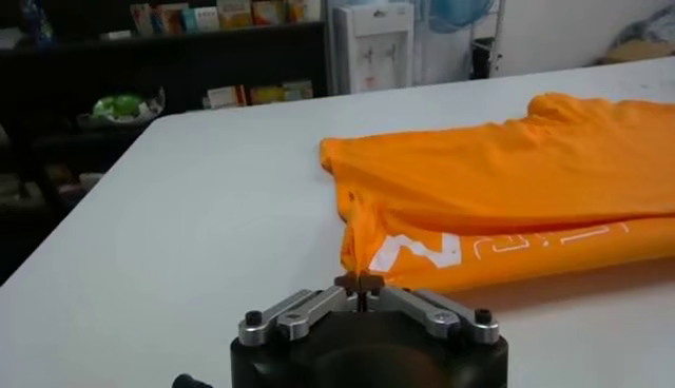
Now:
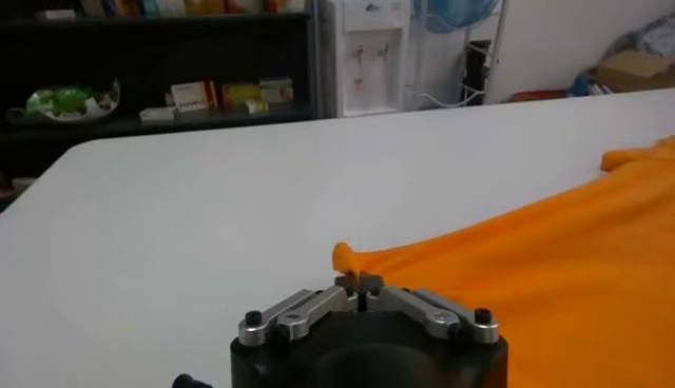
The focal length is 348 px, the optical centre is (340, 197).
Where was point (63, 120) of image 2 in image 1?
[121, 122]
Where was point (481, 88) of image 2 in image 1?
hidden
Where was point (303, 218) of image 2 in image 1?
[308, 148]
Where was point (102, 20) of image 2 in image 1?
[152, 37]
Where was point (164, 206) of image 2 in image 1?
[221, 146]
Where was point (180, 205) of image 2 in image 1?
[231, 145]
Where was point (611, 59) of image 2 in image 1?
[616, 50]
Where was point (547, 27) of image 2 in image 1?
[551, 23]
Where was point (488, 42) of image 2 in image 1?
[491, 39]
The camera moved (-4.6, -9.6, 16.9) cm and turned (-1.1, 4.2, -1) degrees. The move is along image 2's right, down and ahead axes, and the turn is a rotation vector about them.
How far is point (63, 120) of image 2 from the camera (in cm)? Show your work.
Match in image 1: (121, 122)
Lens distortion: small
Corrected for the turn = (121, 122) rotated by (1.1, -4.2, 1) degrees = (84, 107)
Disparity in x = 84 − 63 = 21 px
Pixels from centre = 84 − 340 = -256 px
Depth = (focal length × move right − pixels from centre × move ahead) / disparity = (348 × (-4.6) − (-256) × 16.9) / 21 = (-1600.8 − (-4326.4)) / 21 = 2725.6 / 21 = 129.8 cm
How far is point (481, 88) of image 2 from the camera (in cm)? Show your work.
Match in image 1: hidden, so can't triangulate
Estimated depth ≈ 170.0 cm
